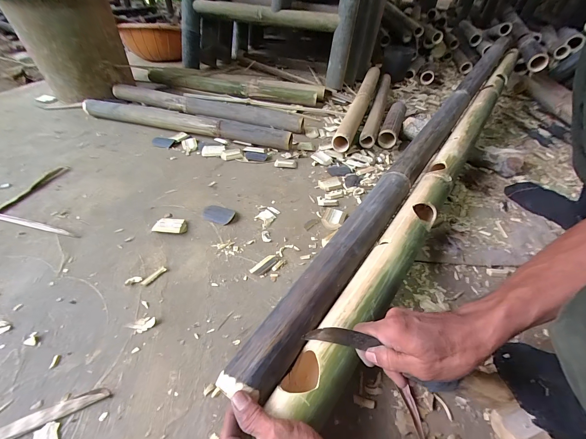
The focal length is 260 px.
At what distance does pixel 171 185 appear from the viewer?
0.636 meters

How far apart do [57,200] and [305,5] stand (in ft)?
3.669

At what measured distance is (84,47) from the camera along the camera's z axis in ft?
2.586

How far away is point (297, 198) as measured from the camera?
629 mm

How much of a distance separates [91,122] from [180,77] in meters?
0.347

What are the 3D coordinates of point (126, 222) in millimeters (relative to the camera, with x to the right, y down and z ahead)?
(-348, 6, 550)

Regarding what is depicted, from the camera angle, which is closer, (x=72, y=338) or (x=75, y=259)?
(x=72, y=338)

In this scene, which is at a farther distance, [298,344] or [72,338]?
[72,338]

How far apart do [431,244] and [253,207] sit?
1.284ft

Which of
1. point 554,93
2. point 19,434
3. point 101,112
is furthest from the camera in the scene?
point 554,93

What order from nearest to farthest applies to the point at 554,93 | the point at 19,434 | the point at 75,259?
the point at 19,434 < the point at 75,259 < the point at 554,93

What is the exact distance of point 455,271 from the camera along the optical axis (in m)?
0.521

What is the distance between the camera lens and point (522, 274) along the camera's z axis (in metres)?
0.296

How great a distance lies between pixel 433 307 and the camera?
0.461 m

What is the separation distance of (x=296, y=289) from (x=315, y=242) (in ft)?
0.538

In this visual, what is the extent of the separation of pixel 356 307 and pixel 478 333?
143 mm

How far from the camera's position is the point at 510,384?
0.375 metres

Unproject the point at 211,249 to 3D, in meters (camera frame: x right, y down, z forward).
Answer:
(-0.161, 0.059, 0.520)

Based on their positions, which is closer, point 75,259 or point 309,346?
point 309,346

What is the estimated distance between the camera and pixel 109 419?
330 millimetres

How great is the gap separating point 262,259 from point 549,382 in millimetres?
464

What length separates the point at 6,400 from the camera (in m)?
0.335

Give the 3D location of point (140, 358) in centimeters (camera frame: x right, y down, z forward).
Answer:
(-22.0, 20.2, 38.0)
